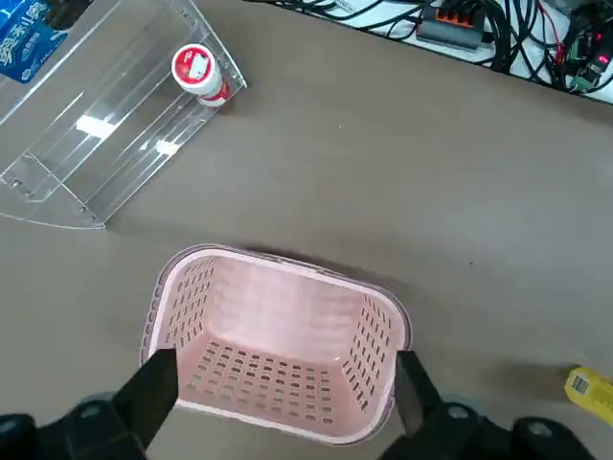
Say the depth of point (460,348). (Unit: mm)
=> It's 613 mm away.
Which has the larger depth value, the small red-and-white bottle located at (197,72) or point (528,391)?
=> Point (528,391) is deeper.
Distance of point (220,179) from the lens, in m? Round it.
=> Its depth is about 0.58 m.
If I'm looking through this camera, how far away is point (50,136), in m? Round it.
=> Around 0.56 m.
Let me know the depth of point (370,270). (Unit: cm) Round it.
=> Its depth is about 60 cm.
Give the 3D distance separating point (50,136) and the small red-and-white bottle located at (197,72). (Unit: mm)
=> That's roughly 287 mm.
